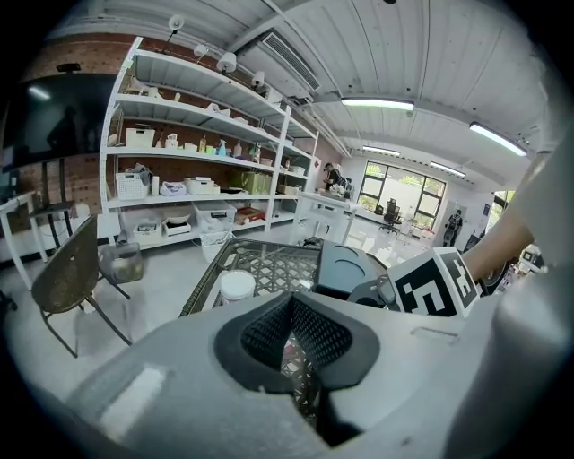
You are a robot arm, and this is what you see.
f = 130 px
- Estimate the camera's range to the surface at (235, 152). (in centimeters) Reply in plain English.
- The surface at (235, 152) sits 165.5 centimeters from the camera.
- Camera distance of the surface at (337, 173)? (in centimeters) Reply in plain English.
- Seen from the camera, the surface at (337, 173) lies at a depth of 348.0 centimeters.
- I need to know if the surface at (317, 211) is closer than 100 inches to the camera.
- yes
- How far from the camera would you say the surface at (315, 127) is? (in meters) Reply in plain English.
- The camera is separated from the surface at (315, 127) by 3.068 meters.
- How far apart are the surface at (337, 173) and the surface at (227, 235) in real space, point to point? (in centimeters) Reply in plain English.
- In the real scene, the surface at (337, 173) and the surface at (227, 235) are separated by 329.3 centimeters, point to point.
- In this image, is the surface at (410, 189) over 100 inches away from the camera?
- yes
